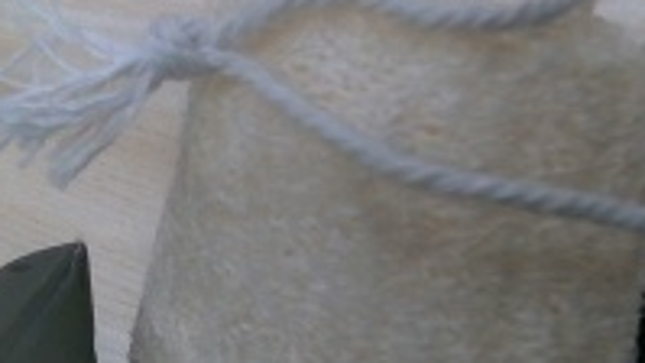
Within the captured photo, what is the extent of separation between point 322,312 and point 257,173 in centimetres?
1.5

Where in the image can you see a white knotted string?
(131, 63)

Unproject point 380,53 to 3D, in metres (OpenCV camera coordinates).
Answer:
(0.005, -0.012, 0.067)

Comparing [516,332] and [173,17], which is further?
[173,17]

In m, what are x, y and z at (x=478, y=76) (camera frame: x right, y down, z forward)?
(0.014, -0.009, 0.066)

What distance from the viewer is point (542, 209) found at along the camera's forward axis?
6.6 centimetres

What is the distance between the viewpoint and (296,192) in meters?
0.068

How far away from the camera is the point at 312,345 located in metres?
0.067

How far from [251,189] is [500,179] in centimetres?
2.3

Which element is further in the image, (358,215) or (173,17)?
(173,17)

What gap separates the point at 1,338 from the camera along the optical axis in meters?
0.071

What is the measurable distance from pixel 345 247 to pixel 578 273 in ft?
0.073

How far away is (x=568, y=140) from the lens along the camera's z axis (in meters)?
0.067

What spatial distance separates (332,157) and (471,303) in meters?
0.019

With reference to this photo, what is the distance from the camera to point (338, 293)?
0.219ft

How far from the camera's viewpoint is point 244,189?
0.227ft

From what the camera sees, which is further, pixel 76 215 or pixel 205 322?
pixel 76 215

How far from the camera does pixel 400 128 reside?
0.066 meters
